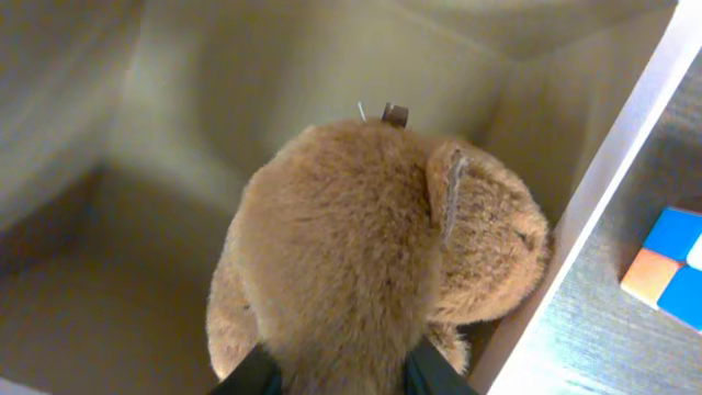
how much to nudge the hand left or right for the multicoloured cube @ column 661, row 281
right by 160 millimetres

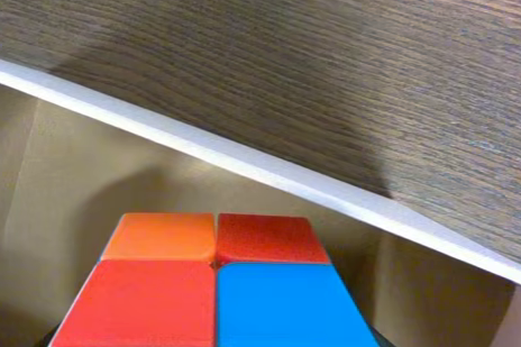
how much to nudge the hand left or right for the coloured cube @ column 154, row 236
left by 15 millimetres

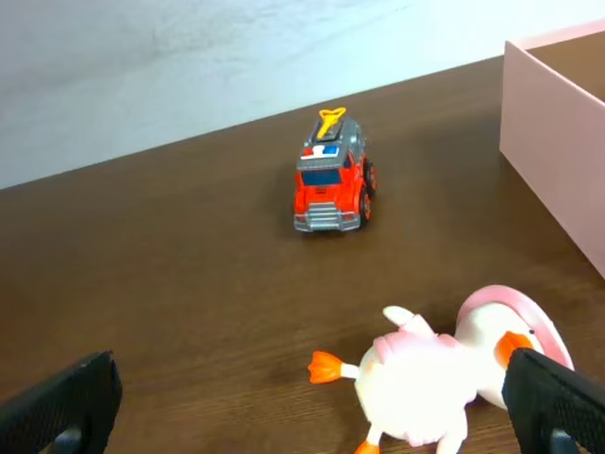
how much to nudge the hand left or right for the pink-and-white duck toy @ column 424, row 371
right by 52 millimetres

